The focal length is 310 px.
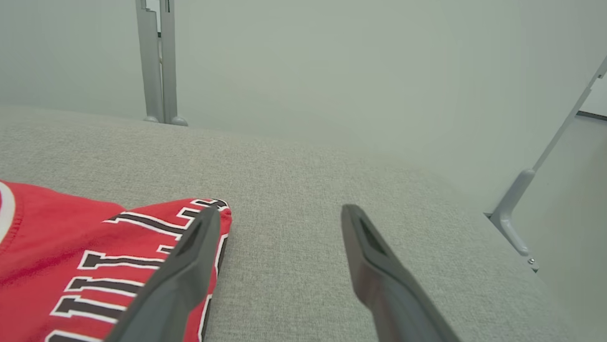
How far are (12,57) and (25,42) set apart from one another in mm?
54

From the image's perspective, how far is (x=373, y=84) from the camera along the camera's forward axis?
2.434 ft

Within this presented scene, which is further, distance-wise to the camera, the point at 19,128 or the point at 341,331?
the point at 19,128

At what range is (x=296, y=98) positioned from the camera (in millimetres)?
743

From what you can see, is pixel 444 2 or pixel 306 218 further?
pixel 444 2

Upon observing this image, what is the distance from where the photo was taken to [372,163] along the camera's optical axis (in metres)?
0.441

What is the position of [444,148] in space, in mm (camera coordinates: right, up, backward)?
(363, 57, -847)

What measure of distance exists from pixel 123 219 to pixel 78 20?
2.091ft

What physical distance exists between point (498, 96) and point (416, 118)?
0.631 ft

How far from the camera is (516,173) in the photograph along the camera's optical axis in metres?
0.912

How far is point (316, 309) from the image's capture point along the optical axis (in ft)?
0.695

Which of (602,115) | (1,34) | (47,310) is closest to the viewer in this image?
(47,310)

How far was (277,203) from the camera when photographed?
301 mm

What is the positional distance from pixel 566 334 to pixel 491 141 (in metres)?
0.679

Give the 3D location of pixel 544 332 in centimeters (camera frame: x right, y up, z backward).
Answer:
(19.4, -13.0, -25.2)

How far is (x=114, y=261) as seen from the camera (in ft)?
0.553

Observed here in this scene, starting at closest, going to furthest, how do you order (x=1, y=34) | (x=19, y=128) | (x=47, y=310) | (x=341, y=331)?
(x=47, y=310)
(x=341, y=331)
(x=19, y=128)
(x=1, y=34)

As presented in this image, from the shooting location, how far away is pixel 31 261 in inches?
6.28

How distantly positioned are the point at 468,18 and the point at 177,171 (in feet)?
2.257

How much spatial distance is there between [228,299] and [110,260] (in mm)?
80

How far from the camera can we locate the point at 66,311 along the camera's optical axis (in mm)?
136

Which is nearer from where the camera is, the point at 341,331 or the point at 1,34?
the point at 341,331

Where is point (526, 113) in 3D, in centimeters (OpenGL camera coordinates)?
(54.6, 14.1, -81.5)
